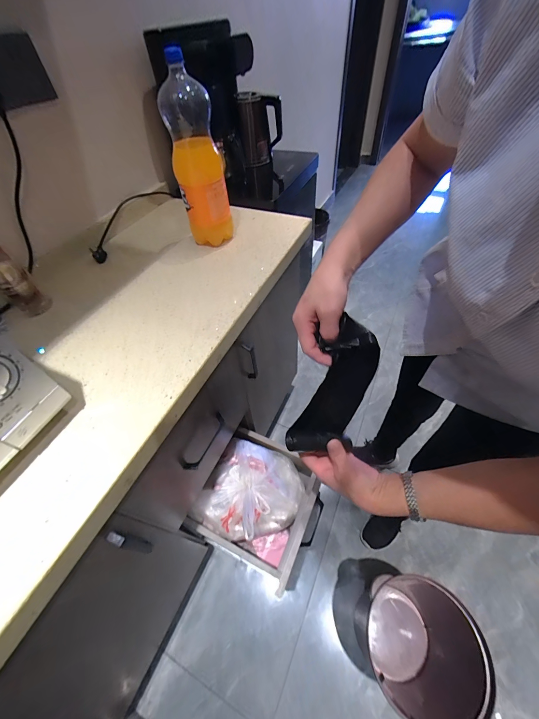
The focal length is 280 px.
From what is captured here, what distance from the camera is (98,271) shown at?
2.276ft

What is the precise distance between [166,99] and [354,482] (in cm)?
71.0

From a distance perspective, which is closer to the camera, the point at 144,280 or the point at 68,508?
the point at 68,508

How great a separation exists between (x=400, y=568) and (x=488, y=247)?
43.09 inches

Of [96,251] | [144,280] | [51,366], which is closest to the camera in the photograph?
[51,366]

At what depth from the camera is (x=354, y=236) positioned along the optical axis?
1.127 feet

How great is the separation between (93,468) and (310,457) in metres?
0.306

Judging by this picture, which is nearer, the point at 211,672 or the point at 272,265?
the point at 272,265

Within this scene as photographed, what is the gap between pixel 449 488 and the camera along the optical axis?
1.077 feet

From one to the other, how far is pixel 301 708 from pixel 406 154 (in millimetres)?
1258

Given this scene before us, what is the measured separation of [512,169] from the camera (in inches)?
7.60

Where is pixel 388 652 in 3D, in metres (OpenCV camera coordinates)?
(0.344, 0.851, 0.813)

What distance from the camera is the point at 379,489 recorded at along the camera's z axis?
1.234ft

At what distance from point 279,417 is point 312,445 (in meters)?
0.875

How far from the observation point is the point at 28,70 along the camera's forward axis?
545 millimetres

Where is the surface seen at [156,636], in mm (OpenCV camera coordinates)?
(-324, 792, 802)

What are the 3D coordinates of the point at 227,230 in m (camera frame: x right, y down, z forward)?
(-0.106, -0.323, 0.702)

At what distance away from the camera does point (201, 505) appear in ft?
2.541

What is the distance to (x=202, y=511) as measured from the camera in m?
0.790

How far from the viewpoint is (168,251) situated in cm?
70.0

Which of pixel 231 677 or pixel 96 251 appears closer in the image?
pixel 96 251

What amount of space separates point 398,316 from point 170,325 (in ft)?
4.839

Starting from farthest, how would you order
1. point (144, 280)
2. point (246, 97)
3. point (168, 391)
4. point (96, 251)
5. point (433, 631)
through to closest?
point (246, 97) → point (433, 631) → point (96, 251) → point (144, 280) → point (168, 391)
